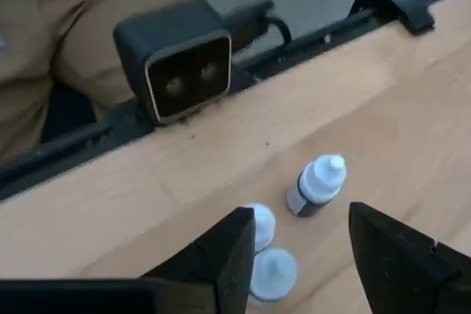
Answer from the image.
> If your eyes travel down the frame, which of the white cap near 274,277 or the small white-capped bottle near 317,187 is the final one they meet?
the white cap
> When handing tools across in bottom-to-top image order, which of the small white-capped bottle near 317,187 or the white cap near 274,277 passes over first?
the white cap
> When adding a border on one side to centre the small white-capped bottle near 317,187, which side gets the border, left or right?
right
